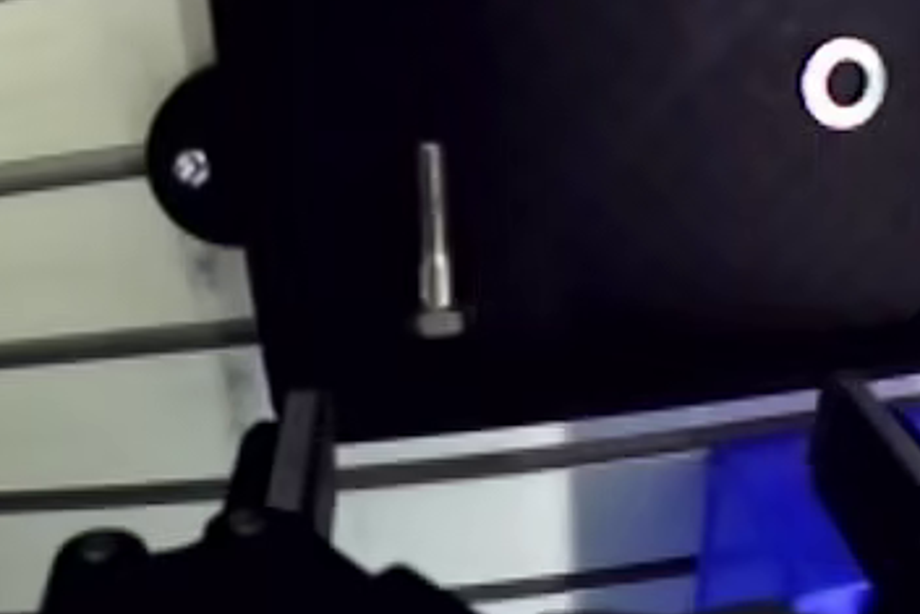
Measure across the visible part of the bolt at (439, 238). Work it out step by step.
Real size ≈ 4.6 cm
Opposite edges: (439, 145), (439, 338)
Size in the image = 338 - 145 = 193 px
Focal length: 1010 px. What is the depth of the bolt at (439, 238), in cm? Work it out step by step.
Depth = focal length * real size / size in the image = 1010 * 4.6 / 193 = 24.1 cm
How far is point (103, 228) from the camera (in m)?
0.248
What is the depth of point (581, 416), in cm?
25.8
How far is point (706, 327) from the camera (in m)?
0.263
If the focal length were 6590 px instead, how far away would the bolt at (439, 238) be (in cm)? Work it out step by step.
Depth = focal length * real size / size in the image = 6590 * 4.6 / 193 = 157.1 cm
